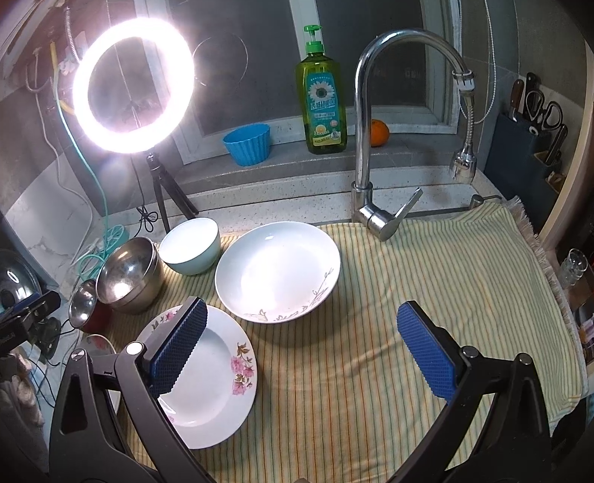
How far is the striped cloth at (430,274) away from point (235,254)?
Answer:
~11.8 in
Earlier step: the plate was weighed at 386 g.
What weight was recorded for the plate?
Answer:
The plate was recorded at 386 g.
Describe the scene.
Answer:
Plates and bowls sit on a striped cloth in front of a window, with a metal tap rising behind the cloth. A lit ring light stands at the left, and a green pump bottle and a blue fluted bowl are on the sill. Two black gripper fingers with blue pads reach in from the bottom.
How far from the camera would you say the striped cloth at (430,274) is?
Answer:
About 11.7 in from the camera.
How much distance separates the camera from the white dish at (277,269)?
Answer:
The white dish at (277,269) sits about 13.9 in away.
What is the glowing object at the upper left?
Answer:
It is a ring light on a small tripod.
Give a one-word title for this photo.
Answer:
Dishes
